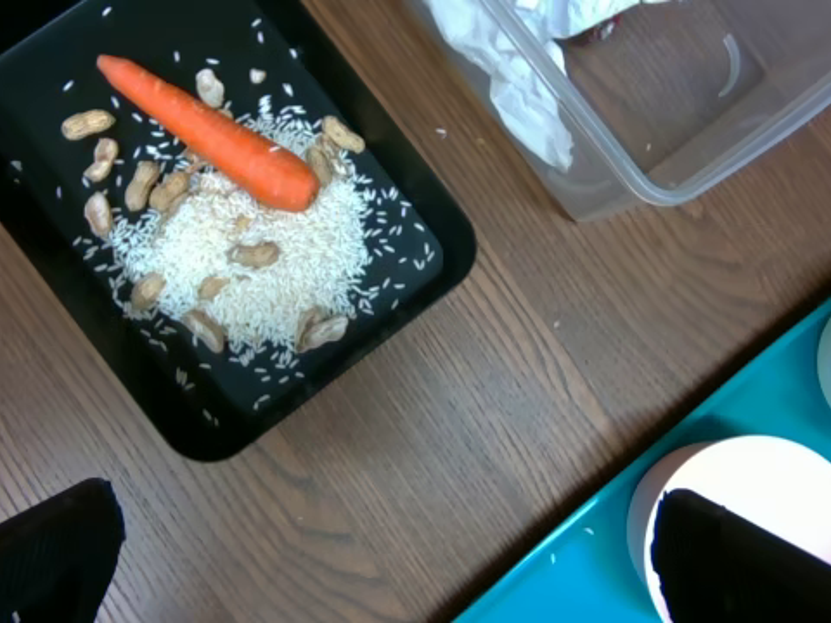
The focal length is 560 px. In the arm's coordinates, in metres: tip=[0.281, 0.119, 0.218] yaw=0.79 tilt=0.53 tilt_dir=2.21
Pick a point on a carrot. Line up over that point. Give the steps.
Carrot: at (267, 170)
Spot straight below the gripper: (351, 398)
Gap right in the picture: about -0.045 m
Gap up in the picture: about 0.118 m
Picture right, in the arm's axes = (cos(yaw), sin(yaw)) = (cos(0.79), sin(0.79)) = (0.704, 0.710)
Picture up, in the arm's axes = (-sin(yaw), cos(yaw)) = (-0.710, 0.704)
Move = gap right * picture right + gap up * picture up = -0.045 * (0.704, 0.710) + 0.118 * (-0.710, 0.704) = (-0.115, 0.051) m
New position = tip + move = (0.281, 0.119) + (-0.115, 0.051) = (0.166, 0.170) m
Length of the move = sqrt((-0.115)^2 + 0.051^2) = 0.126 m
Lined up before the move (within 0.02 m)? 0.126 >= 0.02, so no
